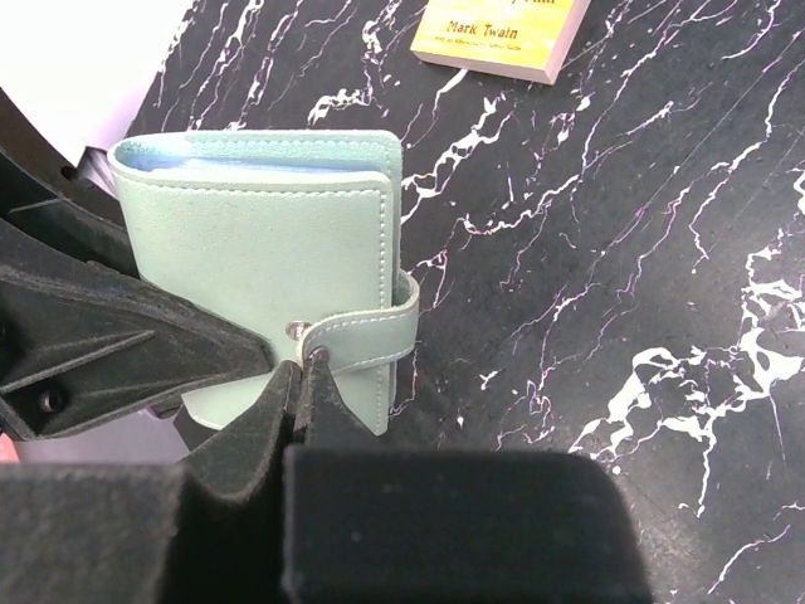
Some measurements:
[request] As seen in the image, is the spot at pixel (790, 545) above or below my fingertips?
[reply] Below.
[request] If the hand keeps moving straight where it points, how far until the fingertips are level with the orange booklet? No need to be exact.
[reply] 28 cm.
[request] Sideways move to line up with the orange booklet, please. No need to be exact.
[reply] Right: 12 cm.
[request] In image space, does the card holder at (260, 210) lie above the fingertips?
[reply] Yes.
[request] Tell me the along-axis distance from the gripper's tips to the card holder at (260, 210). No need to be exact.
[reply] 2 cm.
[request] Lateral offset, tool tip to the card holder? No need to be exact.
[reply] Left: 1 cm.
